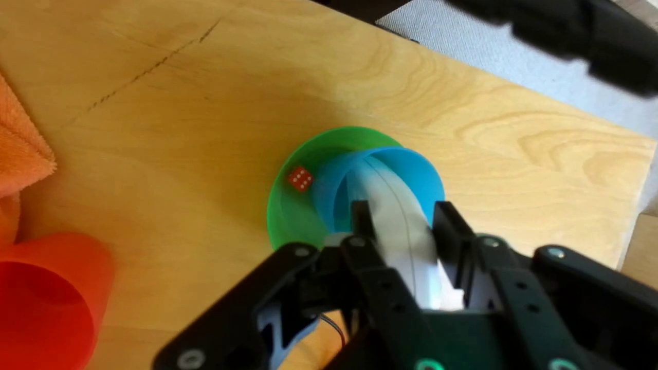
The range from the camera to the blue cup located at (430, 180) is twenty-four centimetres.
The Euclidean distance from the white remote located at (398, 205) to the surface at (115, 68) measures twenty-one centimetres.
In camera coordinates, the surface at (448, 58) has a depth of thirty-two centimetres.
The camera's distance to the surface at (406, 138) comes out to thirty-two centimetres.
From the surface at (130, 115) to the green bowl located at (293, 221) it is fourteen centimetres.
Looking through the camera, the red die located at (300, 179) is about twenty-eight centimetres away.
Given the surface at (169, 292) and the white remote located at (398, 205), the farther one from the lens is the surface at (169, 292).
